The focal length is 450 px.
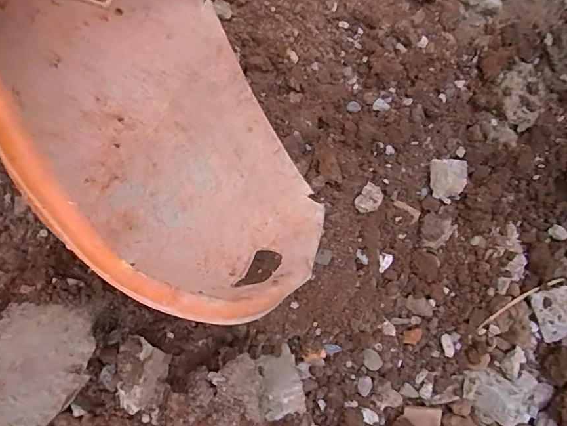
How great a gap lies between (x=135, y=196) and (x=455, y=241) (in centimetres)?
63.5

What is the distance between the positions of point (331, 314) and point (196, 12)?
50.2 centimetres

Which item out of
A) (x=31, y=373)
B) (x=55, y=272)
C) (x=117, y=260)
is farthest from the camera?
(x=55, y=272)

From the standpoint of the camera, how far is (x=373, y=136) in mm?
829

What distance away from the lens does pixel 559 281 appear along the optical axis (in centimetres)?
88.6

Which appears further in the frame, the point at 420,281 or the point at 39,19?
the point at 420,281

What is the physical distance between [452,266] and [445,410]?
26.2cm

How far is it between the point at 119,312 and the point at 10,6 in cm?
34.9

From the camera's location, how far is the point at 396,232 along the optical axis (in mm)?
835

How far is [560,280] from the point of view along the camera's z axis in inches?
34.92

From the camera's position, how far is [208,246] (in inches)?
20.50

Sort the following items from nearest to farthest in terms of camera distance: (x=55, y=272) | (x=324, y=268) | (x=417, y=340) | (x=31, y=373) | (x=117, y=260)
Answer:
1. (x=117, y=260)
2. (x=31, y=373)
3. (x=55, y=272)
4. (x=324, y=268)
5. (x=417, y=340)

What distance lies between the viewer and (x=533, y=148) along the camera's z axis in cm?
91.4

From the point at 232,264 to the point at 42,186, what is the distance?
0.836 ft

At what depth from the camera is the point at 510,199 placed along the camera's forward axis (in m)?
0.905

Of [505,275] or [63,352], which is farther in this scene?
[505,275]

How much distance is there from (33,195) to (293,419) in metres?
0.514

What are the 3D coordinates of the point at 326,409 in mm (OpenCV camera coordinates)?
(74, 336, 766)

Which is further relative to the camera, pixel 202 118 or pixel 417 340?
pixel 417 340

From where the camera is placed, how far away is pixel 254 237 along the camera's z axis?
56.0cm

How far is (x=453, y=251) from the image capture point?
875 millimetres

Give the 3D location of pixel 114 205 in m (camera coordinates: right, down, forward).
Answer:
(-0.178, -0.008, 0.472)

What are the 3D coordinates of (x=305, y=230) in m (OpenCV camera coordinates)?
(0.029, 0.023, 0.593)
